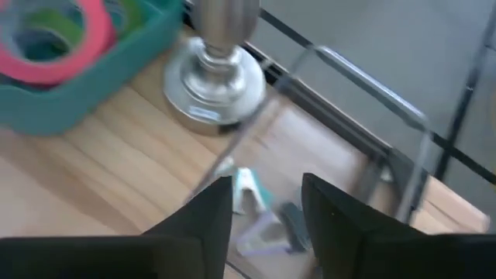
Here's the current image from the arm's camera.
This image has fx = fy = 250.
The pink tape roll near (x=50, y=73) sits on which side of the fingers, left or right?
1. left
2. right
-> 1.
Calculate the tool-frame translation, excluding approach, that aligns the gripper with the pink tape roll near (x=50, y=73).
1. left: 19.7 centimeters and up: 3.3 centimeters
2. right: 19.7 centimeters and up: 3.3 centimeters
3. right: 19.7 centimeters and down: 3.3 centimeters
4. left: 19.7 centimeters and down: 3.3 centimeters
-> 1.
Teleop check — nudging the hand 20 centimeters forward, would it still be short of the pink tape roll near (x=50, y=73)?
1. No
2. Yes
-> 1.
